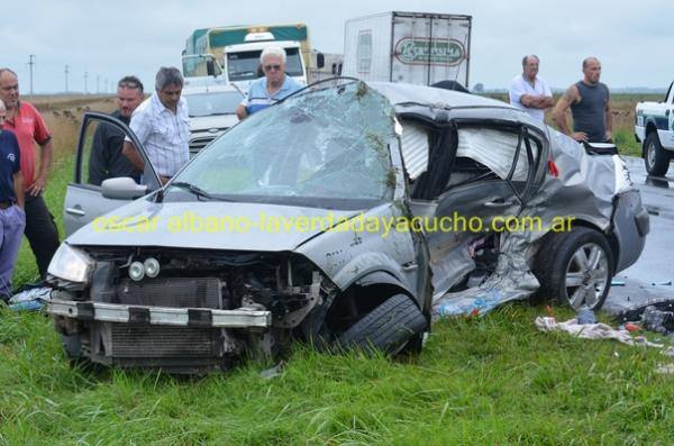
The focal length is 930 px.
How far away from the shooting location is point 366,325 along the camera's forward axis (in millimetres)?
4855

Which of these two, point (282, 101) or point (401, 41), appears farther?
point (401, 41)

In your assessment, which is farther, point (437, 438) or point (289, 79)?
point (289, 79)

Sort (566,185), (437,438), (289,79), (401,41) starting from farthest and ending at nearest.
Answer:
(401,41)
(289,79)
(566,185)
(437,438)

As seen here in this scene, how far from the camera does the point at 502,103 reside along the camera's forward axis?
6.75 metres

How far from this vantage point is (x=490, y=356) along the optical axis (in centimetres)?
541

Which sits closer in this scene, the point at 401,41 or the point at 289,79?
the point at 289,79

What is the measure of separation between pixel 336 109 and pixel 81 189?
198cm

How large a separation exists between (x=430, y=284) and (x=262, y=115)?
171 cm

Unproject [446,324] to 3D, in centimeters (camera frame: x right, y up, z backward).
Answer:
(70, -65, -594)

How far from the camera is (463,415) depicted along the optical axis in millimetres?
4234

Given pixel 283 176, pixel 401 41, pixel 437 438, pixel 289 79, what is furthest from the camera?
pixel 401 41

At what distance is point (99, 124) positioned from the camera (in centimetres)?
748

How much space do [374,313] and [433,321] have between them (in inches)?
44.1

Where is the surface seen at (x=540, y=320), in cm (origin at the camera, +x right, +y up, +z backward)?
(131, -63, -597)

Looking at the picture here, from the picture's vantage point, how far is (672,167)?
20.4 meters

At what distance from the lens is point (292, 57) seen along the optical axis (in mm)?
23406

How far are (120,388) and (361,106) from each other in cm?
234

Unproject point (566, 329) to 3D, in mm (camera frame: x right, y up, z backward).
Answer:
(1435, -666, -5805)

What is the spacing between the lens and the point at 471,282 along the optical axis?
642 centimetres

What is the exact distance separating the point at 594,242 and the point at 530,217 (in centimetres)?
59

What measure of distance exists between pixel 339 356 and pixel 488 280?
1.95 meters

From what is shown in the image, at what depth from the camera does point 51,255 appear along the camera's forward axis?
7.57 m
